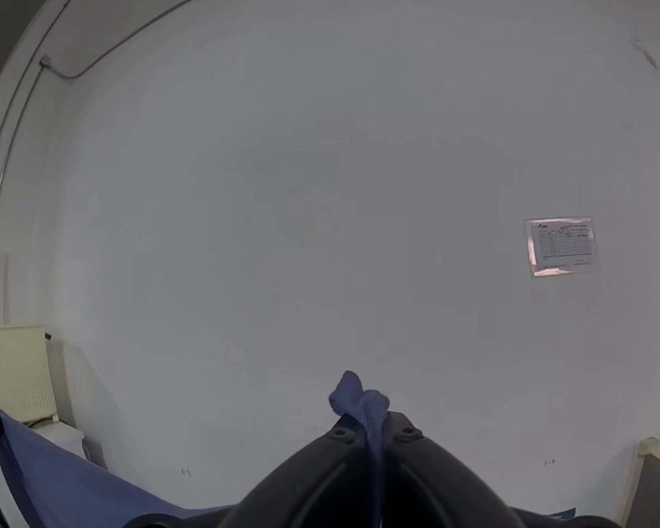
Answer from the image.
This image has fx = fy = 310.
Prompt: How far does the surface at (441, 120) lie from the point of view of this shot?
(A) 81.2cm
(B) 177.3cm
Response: A

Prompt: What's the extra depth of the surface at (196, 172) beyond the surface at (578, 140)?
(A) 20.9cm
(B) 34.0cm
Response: B

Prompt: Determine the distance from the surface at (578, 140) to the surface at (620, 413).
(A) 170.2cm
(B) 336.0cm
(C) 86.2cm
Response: C

